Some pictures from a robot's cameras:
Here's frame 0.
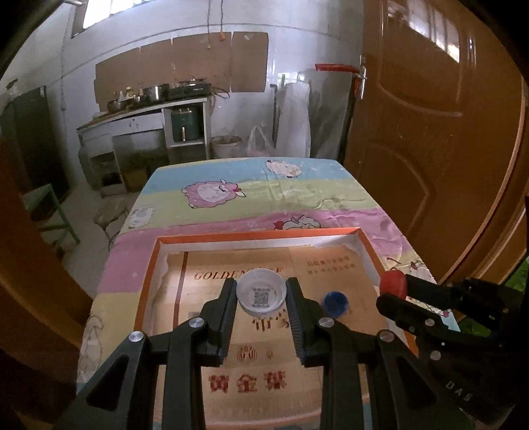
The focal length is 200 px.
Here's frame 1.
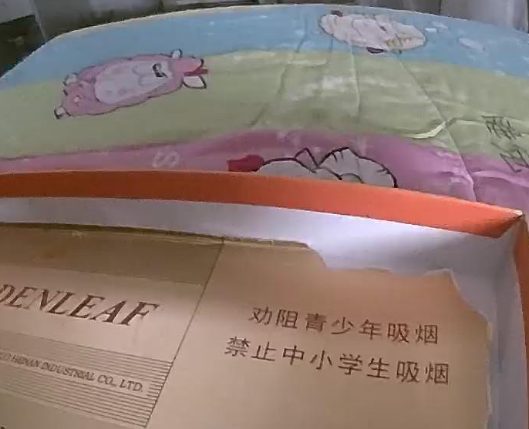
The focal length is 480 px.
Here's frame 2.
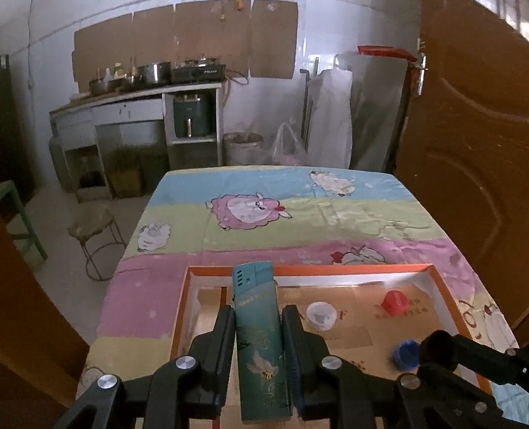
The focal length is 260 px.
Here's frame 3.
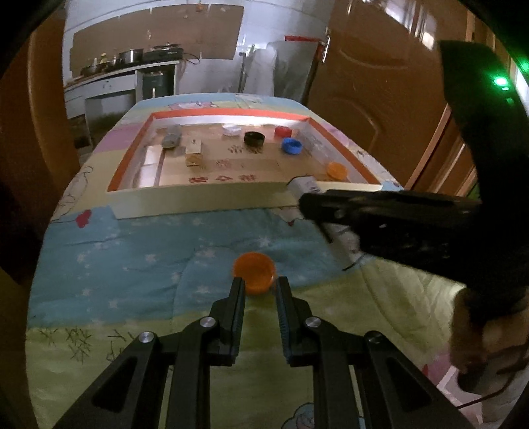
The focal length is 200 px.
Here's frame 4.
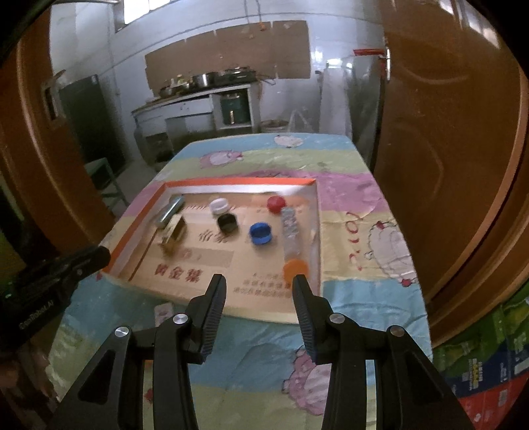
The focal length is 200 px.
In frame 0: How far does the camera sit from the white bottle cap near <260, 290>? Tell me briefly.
Roughly 12.0 cm from the viewpoint.

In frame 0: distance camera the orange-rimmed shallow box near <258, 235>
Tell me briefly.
Approximately 27.4 cm.

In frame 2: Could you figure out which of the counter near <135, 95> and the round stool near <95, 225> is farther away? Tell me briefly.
The counter is further away.

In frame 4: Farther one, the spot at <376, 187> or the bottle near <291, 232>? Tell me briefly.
Looks like the spot at <376, 187>.

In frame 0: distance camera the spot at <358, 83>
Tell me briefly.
Somewhere near 71.8 cm.

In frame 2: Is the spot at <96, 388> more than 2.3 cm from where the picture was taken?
Yes

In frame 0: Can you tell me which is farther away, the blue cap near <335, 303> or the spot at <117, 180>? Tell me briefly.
It would be the spot at <117, 180>.

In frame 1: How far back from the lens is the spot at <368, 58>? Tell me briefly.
Depth: 33.0 cm.

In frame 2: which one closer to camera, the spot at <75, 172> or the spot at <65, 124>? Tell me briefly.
The spot at <65, 124> sits closer.

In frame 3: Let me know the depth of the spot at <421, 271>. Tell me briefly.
The depth is 18.0 cm.

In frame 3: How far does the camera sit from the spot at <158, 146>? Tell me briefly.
Roughly 24.3 cm.

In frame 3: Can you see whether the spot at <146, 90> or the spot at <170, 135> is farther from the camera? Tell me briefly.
The spot at <146, 90> is deeper.

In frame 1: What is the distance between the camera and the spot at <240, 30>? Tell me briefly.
39.4 cm from the camera.

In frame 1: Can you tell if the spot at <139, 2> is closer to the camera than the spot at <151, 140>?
No

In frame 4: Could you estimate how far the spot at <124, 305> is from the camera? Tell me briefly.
That's 22.4 cm.

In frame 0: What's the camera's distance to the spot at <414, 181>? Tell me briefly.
53.6 cm.

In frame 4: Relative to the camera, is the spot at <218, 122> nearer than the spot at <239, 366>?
No

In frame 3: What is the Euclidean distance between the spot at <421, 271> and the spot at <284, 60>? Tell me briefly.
Roughly 201.4 cm in a straight line.

